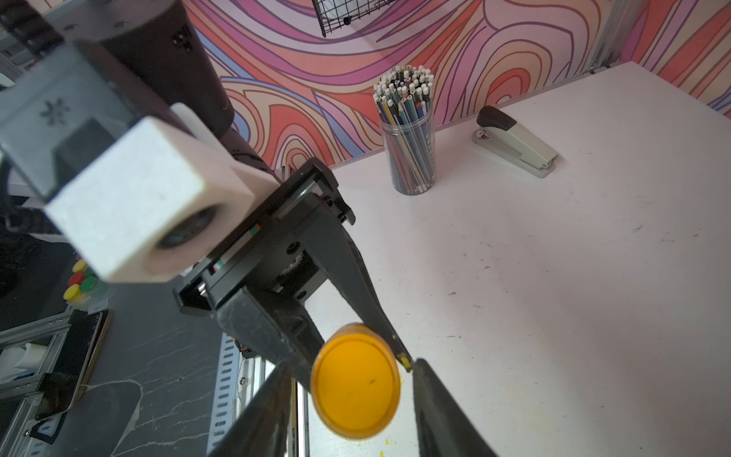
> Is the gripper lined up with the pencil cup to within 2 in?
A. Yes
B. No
B
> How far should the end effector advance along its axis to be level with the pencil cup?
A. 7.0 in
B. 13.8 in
B
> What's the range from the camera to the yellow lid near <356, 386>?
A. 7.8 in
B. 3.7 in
B
